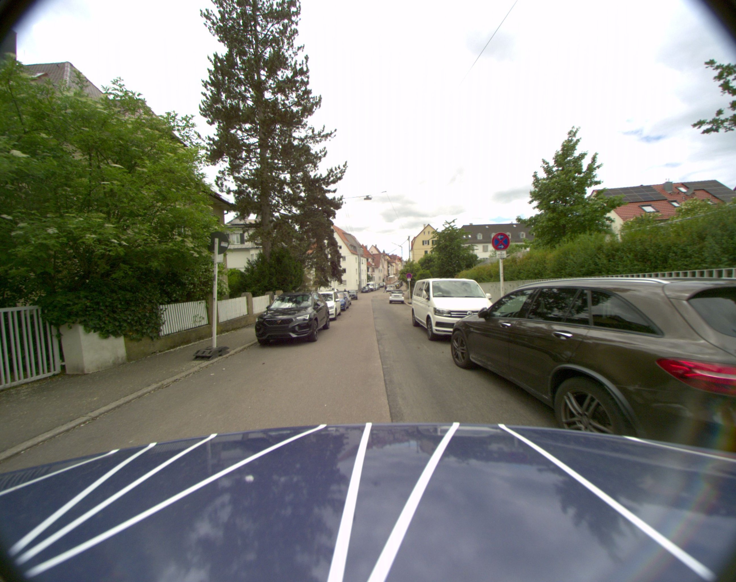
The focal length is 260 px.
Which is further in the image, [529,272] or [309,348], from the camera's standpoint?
[529,272]

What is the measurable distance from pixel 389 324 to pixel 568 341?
9953 millimetres

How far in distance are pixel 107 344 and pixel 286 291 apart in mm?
12169

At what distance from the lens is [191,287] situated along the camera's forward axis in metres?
8.16

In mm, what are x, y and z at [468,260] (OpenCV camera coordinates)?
(17069, -5795, 44392)

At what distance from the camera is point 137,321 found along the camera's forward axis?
618cm

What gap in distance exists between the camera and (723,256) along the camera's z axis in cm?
439

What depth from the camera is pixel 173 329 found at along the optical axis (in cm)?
757

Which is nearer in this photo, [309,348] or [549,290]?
[309,348]

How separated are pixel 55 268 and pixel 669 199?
50459 mm

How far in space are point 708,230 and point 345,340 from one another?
862 centimetres

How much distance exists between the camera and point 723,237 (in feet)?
14.6

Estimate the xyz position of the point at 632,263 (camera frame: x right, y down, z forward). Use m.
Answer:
(5.94, -0.69, 5.84)

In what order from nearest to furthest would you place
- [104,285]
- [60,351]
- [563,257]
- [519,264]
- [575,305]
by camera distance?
1. [575,305]
2. [60,351]
3. [104,285]
4. [563,257]
5. [519,264]

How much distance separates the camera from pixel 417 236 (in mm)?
76875

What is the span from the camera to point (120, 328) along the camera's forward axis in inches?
228

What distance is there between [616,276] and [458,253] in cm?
3588

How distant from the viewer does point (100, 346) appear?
5412mm

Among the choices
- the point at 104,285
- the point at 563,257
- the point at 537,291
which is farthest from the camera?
the point at 537,291

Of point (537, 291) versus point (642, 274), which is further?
point (537, 291)

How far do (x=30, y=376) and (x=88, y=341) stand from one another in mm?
894

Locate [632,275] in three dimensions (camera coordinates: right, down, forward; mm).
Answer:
(5970, -421, 5871)

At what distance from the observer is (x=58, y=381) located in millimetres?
5049
